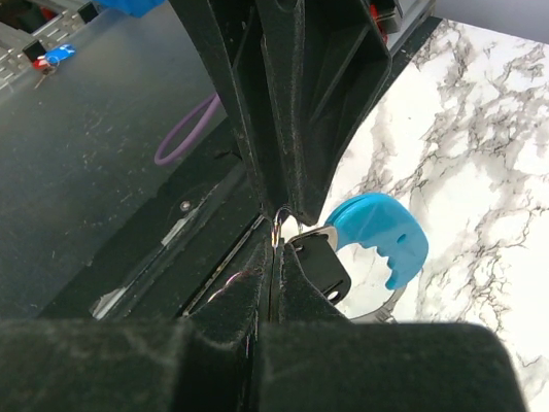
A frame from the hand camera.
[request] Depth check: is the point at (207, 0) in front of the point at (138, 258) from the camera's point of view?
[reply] yes
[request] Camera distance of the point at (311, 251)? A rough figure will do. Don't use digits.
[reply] sixteen centimetres
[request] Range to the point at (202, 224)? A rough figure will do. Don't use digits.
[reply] forty-five centimetres
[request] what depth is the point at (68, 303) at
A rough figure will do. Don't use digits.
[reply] forty-two centimetres
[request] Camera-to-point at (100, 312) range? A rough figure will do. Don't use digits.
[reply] forty-one centimetres
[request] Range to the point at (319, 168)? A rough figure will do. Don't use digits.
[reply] fifteen centimetres
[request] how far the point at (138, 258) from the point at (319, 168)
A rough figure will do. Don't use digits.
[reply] thirty-three centimetres
